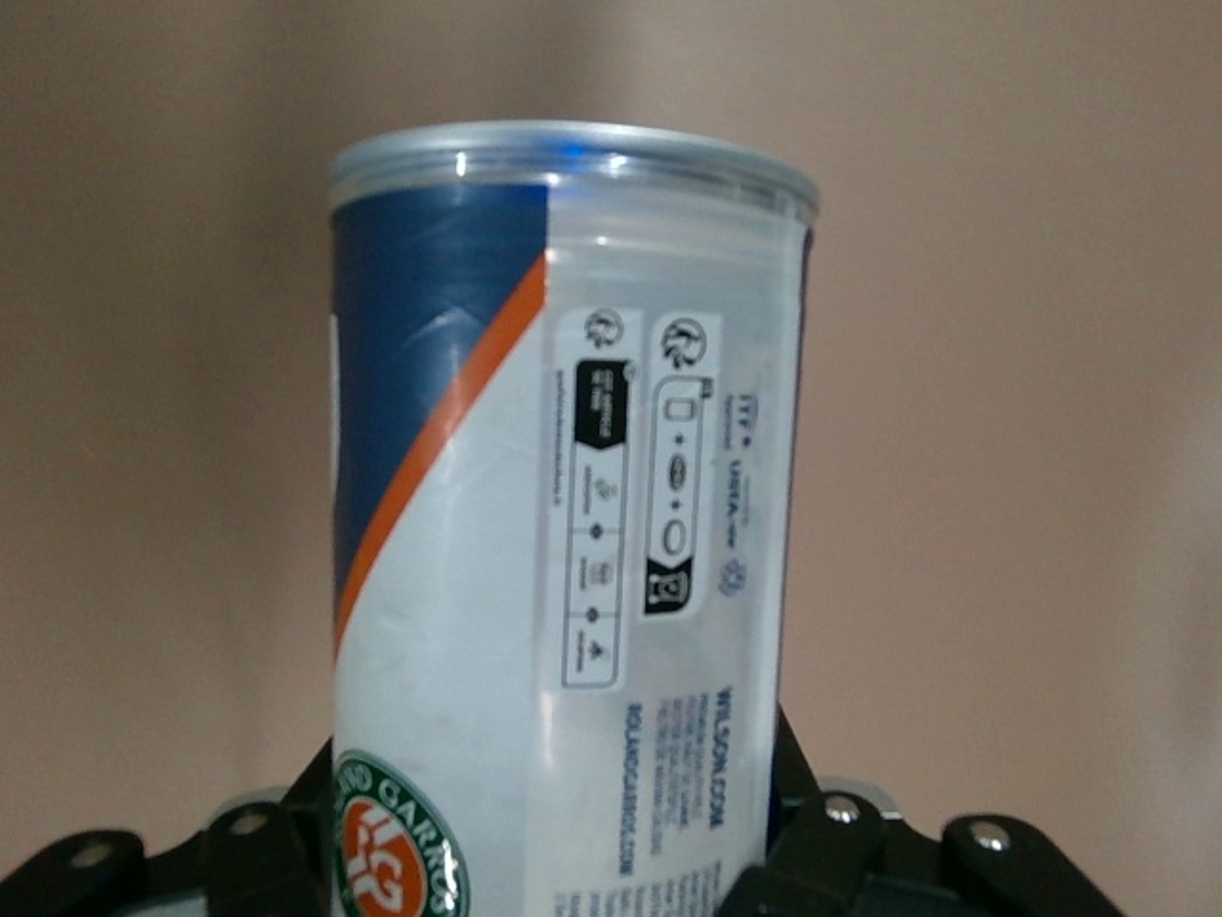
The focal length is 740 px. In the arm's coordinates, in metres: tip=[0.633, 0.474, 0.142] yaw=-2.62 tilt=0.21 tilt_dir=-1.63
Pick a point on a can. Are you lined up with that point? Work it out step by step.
Can: pixel (566, 316)
Spot straight below the gripper: (567, 730)
Error right in the picture ≈ -0.003 m
Error up in the picture ≈ 0.072 m
Picture right, in the arm's axes = (cos(yaw), sin(yaw)) = (cos(-2.62), sin(-2.62)) = (-0.867, -0.498)
Picture up, in the arm's axes = (-sin(yaw), cos(yaw)) = (0.498, -0.867)
Move = error right * picture right + error up * picture up = -0.003 * (-0.867, -0.498) + 0.072 * (0.498, -0.867) = (0.038, -0.061) m
New position = tip + move = (0.633, 0.474) + (0.038, -0.061) = (0.671, 0.413) m
Distance to move = sqrt(0.038^2 + (-0.061)^2) = 0.072 m
Lined up (within 0.02 m)? 0.072 >= 0.02, so no
